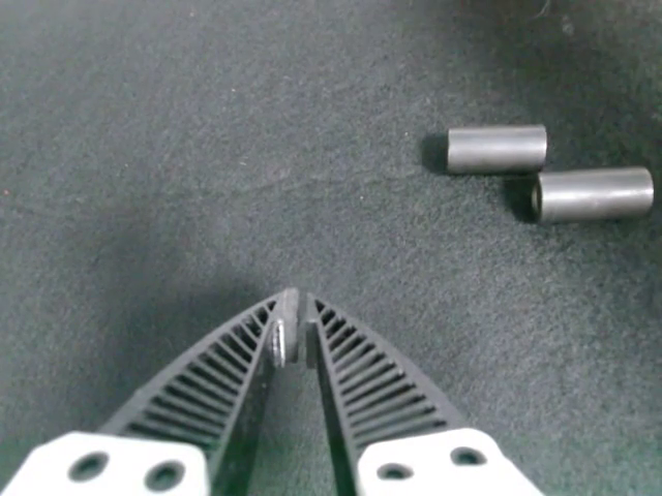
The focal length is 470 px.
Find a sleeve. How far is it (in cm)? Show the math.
Position in the image: (497, 150)
Edge pixels: (447, 151), (546, 148)
Apparent size = sqrt((546 - 447)^2 + (151 - 148)^2) = 99 px
True size ≈ 3.5 cm
Distance from the camera = focal length * true size / apparent size = 470 * 3.5 / 99 = 16.6 cm
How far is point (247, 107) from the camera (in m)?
0.221
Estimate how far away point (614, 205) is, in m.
0.156
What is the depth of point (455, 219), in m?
0.178
